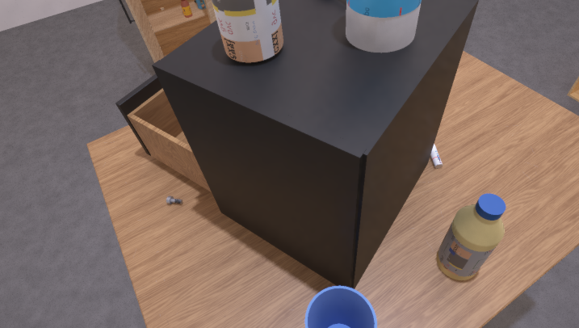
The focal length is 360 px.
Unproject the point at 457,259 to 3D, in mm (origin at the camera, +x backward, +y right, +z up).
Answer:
(-500, 232, -132)

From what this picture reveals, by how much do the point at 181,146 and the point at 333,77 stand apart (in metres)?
0.33

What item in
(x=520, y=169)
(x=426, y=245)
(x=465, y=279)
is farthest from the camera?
(x=520, y=169)

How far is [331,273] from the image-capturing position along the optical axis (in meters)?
0.53

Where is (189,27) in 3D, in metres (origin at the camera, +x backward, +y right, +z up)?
(-2.601, -0.724, 0.985)

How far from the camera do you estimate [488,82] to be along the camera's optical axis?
0.80 m

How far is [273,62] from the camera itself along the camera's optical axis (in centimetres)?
38.7

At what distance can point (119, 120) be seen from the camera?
2183 mm

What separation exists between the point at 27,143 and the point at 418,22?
241.9cm

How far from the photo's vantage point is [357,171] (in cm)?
31.0

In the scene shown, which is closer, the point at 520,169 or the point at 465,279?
the point at 465,279

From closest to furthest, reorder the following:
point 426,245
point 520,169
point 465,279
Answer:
point 465,279
point 426,245
point 520,169

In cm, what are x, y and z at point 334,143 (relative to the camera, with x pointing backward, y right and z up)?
(-30.6, 3.8, 1.8)

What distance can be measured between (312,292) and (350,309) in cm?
9.2

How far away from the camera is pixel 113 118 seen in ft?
7.23

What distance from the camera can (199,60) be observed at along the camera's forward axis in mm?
402

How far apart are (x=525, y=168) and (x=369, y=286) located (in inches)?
14.44

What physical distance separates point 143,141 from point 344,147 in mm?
524

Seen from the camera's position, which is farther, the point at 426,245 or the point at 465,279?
the point at 426,245

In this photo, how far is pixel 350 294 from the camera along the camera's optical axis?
0.45 metres

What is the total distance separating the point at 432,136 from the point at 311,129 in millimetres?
335

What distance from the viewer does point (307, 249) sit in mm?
518
